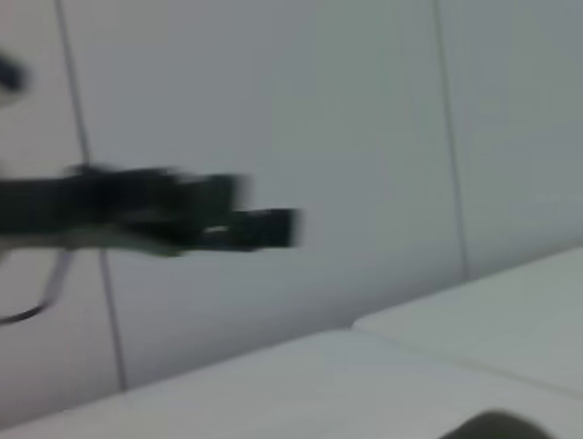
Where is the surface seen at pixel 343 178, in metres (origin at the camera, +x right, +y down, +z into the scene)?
(0.054, -0.043, 1.022)

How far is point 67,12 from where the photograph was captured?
0.885m

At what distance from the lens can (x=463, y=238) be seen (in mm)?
1101

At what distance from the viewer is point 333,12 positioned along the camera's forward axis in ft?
3.264

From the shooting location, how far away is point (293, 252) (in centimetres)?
100.2

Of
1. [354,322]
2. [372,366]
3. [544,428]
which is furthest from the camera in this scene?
[354,322]

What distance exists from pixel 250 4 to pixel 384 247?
0.294 metres

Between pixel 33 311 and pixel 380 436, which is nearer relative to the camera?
pixel 380 436

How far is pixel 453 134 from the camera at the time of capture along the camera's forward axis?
1076 millimetres

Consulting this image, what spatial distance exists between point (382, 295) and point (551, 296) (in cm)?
18.4

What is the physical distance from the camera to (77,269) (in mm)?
912

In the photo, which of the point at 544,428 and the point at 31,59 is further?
the point at 31,59

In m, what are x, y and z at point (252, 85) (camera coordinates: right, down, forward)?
(-0.038, -0.131, 0.965)

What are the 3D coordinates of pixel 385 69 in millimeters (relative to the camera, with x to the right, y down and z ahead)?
(99, -159, 1028)

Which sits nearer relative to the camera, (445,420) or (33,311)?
(445,420)

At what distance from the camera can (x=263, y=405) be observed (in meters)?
0.787

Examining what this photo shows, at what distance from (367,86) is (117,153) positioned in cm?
27.1

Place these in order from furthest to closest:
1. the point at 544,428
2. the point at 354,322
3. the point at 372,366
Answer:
the point at 354,322, the point at 372,366, the point at 544,428

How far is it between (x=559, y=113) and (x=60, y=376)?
625 millimetres

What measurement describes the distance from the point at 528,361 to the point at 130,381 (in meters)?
0.373

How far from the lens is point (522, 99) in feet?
3.646

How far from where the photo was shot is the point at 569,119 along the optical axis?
1.145m

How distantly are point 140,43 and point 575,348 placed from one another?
47.2cm
